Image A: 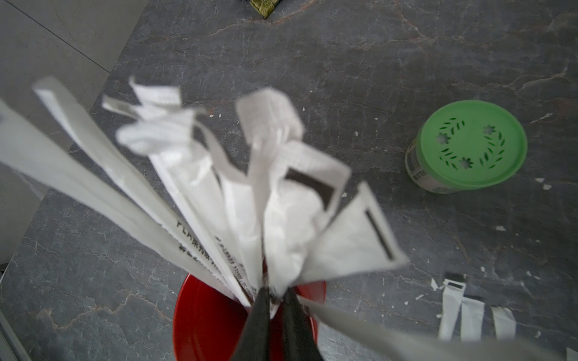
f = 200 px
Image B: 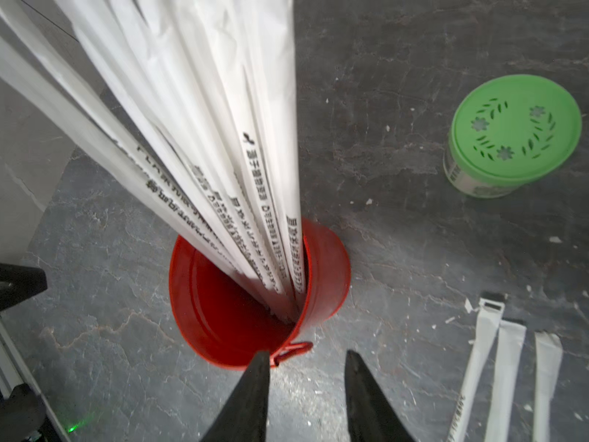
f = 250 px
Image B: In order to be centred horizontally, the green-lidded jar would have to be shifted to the left.
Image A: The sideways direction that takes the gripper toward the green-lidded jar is right.
